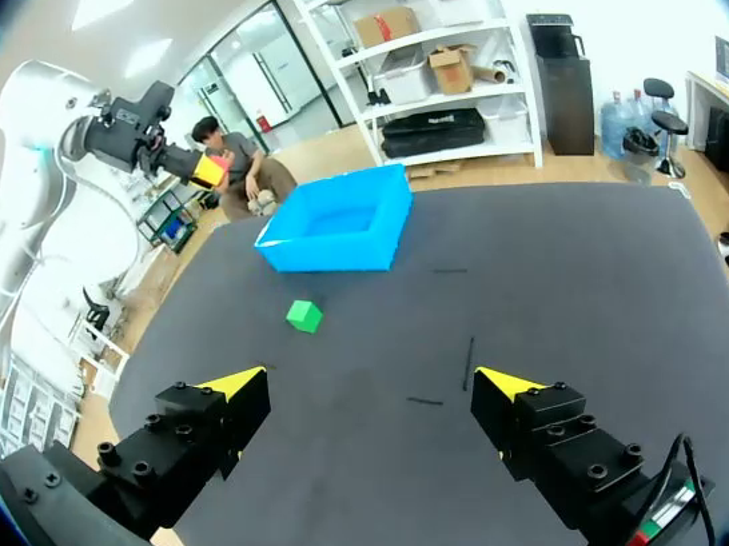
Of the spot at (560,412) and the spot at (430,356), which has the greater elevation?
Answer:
the spot at (560,412)
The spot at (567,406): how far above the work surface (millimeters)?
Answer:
181 millimetres
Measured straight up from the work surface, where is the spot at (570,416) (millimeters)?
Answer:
178 millimetres
